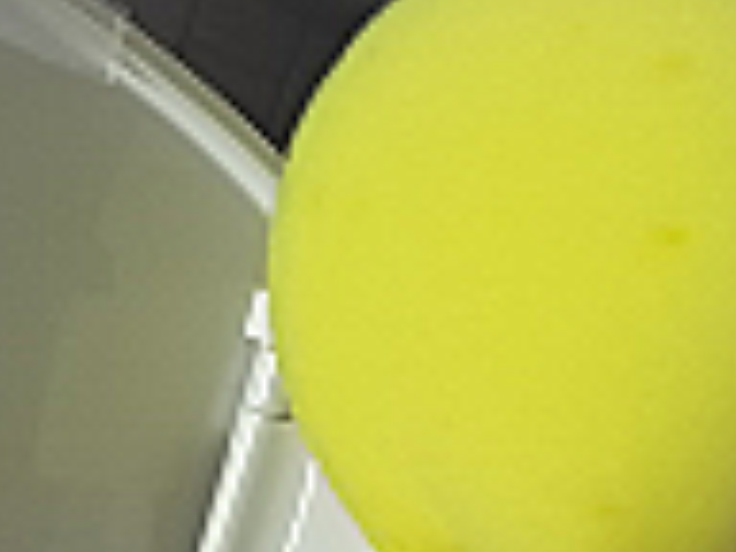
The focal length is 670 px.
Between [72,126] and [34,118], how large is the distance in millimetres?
11

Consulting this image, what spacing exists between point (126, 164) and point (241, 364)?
0.273 ft

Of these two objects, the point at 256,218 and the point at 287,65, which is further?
the point at 287,65

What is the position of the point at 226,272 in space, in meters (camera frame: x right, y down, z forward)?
(-0.053, -0.001, 0.261)

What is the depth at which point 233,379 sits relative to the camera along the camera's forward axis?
0.27 meters

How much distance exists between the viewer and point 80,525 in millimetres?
255

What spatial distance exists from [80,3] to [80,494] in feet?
0.55

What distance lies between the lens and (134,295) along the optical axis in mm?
251

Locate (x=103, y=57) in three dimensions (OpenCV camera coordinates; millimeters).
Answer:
(-84, -70, 229)

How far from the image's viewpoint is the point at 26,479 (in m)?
0.25

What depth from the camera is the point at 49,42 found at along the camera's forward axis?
22.4cm

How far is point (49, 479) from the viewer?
24.9 cm

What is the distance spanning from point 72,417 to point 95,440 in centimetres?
1.2

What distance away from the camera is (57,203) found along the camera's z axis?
237 millimetres

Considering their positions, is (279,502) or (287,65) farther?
(287,65)

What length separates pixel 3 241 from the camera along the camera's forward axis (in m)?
0.23

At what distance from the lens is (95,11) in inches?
8.60

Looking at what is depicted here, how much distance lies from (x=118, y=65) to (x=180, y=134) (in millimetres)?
29

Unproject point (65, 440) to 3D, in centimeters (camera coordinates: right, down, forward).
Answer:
(-10.7, 5.9, 25.0)

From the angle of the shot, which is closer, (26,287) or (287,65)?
(26,287)

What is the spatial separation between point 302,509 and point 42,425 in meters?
0.10
